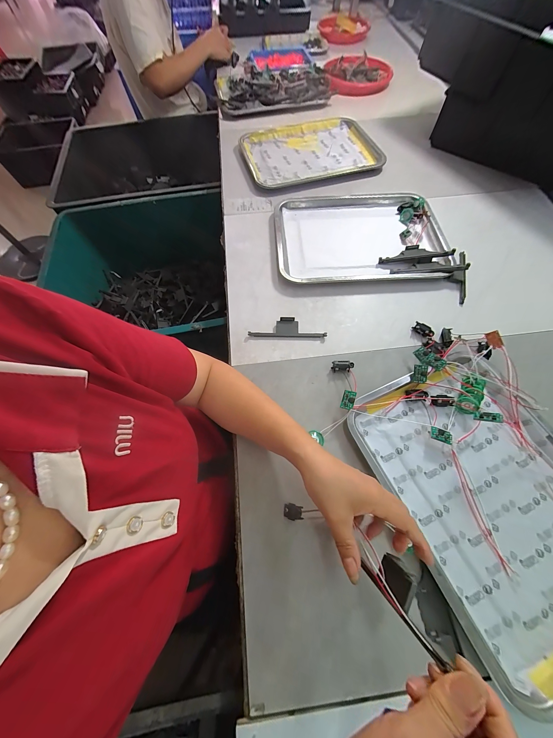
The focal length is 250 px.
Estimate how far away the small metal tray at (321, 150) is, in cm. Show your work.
Edge pixels: (246, 164), (371, 139)
True size ≈ 35.2 cm
Apparent size = √((371 − 246)² + (164 − 139)²) = 127 px
Depth = focal length × true size / apparent size = 250 × 35.2 / 127 = 69.3 cm
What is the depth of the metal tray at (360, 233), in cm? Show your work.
Edge pixels: (275, 247), (446, 240)
True size ≈ 37.1 cm
Apparent size = √((446 − 275)² + (247 − 240)²) = 171 px
Depth = focal length × true size / apparent size = 250 × 37.1 / 171 = 54.2 cm
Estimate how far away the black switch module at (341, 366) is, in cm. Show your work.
Edge pixels: (330, 366), (354, 365)
True size ≈ 3.9 cm
Apparent size = √((354 − 330)² + (366 − 365)²) = 24 px
Depth = focal length × true size / apparent size = 250 × 3.9 / 24 = 40.6 cm
